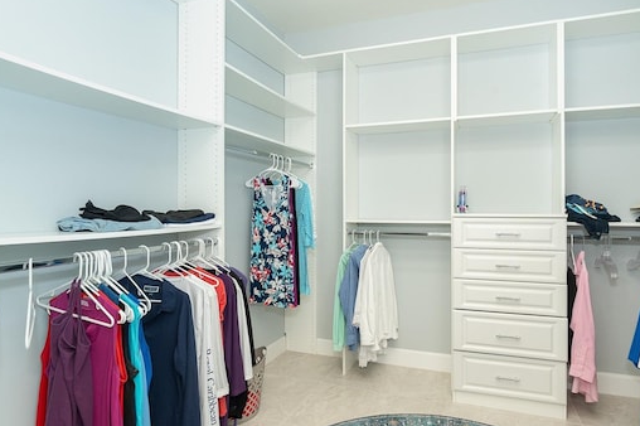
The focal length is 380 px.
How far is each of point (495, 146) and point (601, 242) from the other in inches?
39.6

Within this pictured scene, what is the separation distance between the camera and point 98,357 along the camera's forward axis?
59.2 inches

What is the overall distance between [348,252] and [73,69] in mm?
1961

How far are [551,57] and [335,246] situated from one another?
2.22 metres

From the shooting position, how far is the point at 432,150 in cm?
305

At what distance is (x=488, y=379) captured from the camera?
94.5 inches

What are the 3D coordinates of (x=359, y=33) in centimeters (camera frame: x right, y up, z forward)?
(35, 156, 328)

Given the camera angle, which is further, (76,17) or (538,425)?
(538,425)

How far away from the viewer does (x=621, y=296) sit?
2.55m

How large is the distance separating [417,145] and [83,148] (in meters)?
2.30

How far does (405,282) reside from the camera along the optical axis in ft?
10.4

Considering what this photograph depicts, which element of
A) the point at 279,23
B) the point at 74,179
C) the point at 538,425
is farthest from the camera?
the point at 279,23

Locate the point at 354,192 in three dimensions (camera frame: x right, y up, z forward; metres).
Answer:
(0.30, 0.18, 3.20)

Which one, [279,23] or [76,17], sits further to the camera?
[279,23]

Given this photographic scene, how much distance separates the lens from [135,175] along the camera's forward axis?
2049 mm

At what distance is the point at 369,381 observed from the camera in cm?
286

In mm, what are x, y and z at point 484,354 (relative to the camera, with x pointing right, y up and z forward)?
(1078, -926, 2416)

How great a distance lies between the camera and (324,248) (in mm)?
3440

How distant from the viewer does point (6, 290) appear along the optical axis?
1.57 meters

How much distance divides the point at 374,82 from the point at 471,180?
3.88 feet

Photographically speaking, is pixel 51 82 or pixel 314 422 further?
pixel 314 422

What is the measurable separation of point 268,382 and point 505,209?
7.31ft

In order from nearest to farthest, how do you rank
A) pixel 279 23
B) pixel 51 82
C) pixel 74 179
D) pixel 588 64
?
pixel 51 82
pixel 74 179
pixel 588 64
pixel 279 23
